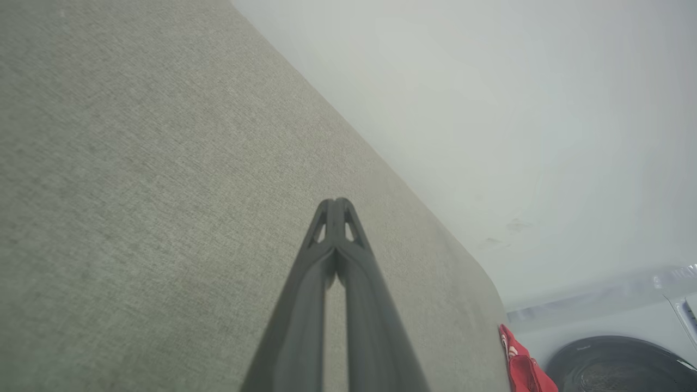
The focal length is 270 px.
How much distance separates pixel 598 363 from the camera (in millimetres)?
932

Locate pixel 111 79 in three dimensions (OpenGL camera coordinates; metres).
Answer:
(-0.162, 0.074, -0.177)

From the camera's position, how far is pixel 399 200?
0.442 metres

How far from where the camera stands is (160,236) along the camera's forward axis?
0.156 meters

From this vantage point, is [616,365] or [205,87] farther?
[616,365]

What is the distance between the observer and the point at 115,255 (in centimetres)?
13.8

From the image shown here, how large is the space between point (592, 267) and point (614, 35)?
82.9cm

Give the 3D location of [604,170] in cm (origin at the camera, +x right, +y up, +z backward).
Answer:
(69.6, 4.6, -69.2)

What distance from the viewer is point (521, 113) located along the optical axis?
2.024 feet

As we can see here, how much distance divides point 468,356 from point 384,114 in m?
0.508

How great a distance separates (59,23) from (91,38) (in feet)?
0.064

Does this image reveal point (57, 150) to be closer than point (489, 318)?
Yes

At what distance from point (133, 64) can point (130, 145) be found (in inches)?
3.01

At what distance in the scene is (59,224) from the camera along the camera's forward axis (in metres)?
0.125

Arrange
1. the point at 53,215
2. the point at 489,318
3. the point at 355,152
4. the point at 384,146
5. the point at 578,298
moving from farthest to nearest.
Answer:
1. the point at 578,298
2. the point at 384,146
3. the point at 489,318
4. the point at 355,152
5. the point at 53,215

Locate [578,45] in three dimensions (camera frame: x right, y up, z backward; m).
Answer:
(0.472, 0.288, -0.518)

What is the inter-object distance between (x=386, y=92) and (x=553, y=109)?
0.391 metres

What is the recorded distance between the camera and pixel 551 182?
2.400 feet

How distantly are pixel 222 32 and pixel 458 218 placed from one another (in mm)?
787

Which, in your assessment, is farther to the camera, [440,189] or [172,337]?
[440,189]

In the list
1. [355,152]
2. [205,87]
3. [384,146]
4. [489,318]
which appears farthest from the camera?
[384,146]

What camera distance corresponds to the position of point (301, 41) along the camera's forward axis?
0.564m

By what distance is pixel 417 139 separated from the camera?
683 millimetres
